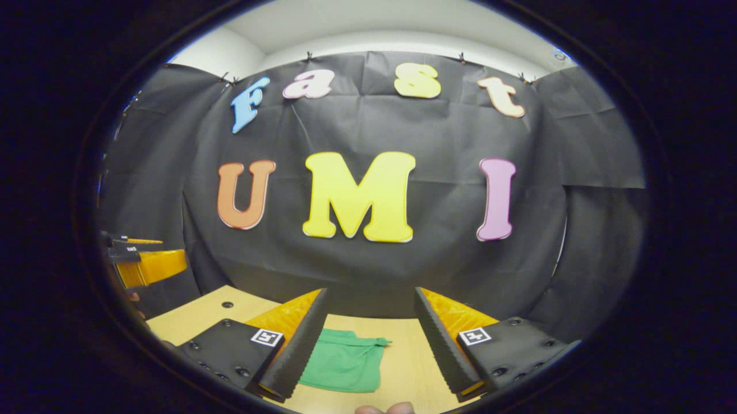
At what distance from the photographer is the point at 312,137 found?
1.892 feet

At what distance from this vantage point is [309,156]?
1.873 ft

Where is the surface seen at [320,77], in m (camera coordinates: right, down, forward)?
(-0.211, -0.670, 0.585)

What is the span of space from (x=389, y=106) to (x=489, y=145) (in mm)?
392

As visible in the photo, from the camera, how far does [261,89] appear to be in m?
0.585

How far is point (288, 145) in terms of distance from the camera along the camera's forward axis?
579 mm

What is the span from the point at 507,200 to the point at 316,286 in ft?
2.371

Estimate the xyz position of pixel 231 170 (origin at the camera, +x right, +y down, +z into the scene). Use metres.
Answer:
(-0.549, -0.190, 0.572)

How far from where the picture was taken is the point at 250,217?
1.873ft

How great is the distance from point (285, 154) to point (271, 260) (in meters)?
0.424

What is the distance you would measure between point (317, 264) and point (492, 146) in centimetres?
76.0

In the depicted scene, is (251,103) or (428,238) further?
(251,103)

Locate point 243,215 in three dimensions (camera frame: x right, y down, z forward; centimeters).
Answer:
(-46.3, 1.6, 57.2)

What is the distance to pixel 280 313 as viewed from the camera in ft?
0.295

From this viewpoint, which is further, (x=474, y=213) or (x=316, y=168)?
(x=316, y=168)

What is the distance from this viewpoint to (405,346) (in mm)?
399

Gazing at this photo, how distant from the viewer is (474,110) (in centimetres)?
53.6

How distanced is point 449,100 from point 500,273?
30.06 inches

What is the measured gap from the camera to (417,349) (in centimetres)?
37.9

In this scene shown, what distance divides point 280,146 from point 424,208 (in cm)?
55.2
